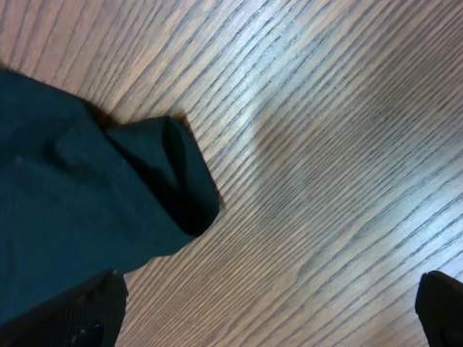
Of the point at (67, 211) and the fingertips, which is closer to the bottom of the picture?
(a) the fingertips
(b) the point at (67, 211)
a
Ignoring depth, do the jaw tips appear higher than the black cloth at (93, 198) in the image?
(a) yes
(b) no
b
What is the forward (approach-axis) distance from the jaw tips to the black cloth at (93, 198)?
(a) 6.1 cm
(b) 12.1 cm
b
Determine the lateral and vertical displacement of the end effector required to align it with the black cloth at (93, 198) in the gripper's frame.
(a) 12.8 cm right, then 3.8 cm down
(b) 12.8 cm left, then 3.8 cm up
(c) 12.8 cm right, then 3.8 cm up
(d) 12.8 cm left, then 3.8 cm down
d
